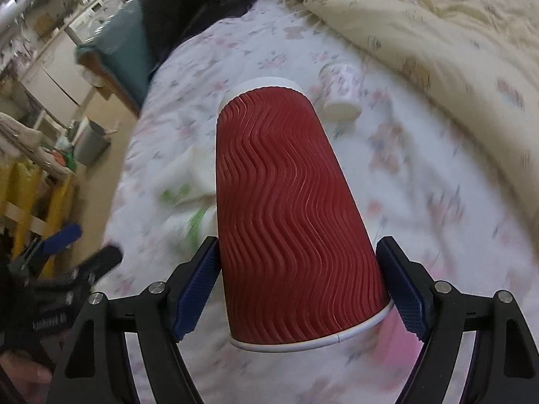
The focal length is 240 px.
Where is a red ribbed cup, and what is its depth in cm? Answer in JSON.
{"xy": [301, 273], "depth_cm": 8.0}
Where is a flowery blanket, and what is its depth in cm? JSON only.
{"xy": [424, 187], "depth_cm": 27.0}
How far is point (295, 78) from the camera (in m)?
0.391
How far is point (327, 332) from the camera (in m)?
0.069
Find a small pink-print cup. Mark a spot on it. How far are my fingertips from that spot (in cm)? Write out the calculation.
Where the fingertips would meet: pixel (301, 242), depth ~ 12.9 cm
Small pink-print cup: pixel (342, 81), depth ~ 30.5 cm
Forward = object depth - fingertip depth = 30.5 - 12.9 = 17.6 cm
Right of the fingertips ~ 5.8 cm
Down from the fingertips ~ -16.8 cm
Distance = sqrt(forward**2 + right**2 + down**2) = sqrt(17.6**2 + 5.8**2 + (-16.8)**2) = 25.0 cm
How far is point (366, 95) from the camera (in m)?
0.351
